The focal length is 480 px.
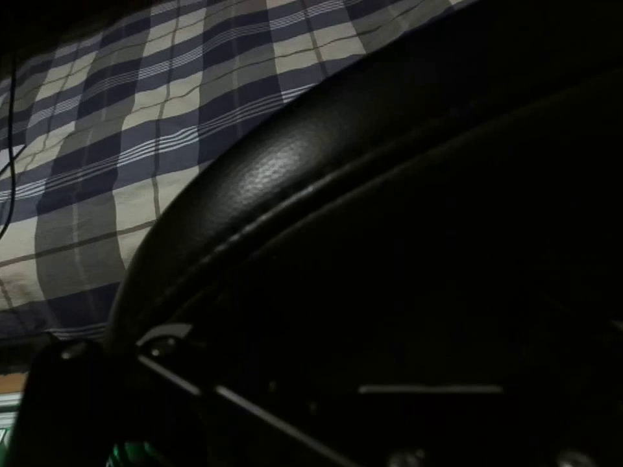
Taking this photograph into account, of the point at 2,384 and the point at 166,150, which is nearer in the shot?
the point at 2,384

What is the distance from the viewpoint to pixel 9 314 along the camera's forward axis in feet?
2.633

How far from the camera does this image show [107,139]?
0.931 m

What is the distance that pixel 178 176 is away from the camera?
76.8cm

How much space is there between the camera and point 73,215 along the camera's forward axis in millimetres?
786

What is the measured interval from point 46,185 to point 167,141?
0.254m

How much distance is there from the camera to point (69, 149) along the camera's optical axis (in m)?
0.952

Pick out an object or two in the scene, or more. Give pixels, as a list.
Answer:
- backrest (267, 169)

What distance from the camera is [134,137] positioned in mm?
901

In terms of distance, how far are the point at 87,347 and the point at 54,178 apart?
0.908 m

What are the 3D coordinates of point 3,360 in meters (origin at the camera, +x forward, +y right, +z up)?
(0.525, -0.353, -0.146)

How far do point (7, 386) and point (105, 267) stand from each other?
10.72 inches

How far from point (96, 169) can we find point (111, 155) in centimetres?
3.9

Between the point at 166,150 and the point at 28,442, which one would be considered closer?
the point at 28,442

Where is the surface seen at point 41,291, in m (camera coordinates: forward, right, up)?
(0.779, -0.456, -0.098)

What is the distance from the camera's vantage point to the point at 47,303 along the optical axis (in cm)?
78.4

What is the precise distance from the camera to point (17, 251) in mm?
784

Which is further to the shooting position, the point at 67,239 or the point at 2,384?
the point at 67,239
